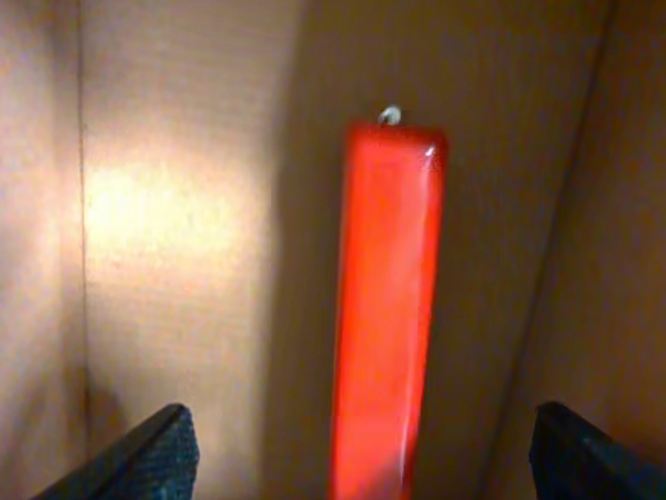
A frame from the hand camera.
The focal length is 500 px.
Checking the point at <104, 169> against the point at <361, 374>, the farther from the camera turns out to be the point at <104, 169>.
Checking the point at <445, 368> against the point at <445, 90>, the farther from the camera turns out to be the point at <445, 368>.
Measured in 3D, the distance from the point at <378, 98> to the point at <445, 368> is 0.08 metres.
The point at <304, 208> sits 0.14 metres from the camera.
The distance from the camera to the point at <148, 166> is 0.13 metres.
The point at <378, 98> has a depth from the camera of 0.13 metres.
